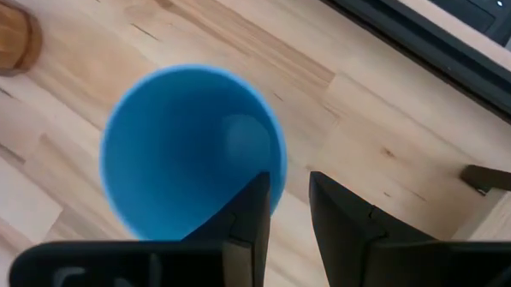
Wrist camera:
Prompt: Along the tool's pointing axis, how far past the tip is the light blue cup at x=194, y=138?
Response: Approximately 7.7 cm

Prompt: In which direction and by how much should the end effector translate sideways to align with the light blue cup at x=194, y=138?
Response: 6.0 cm left

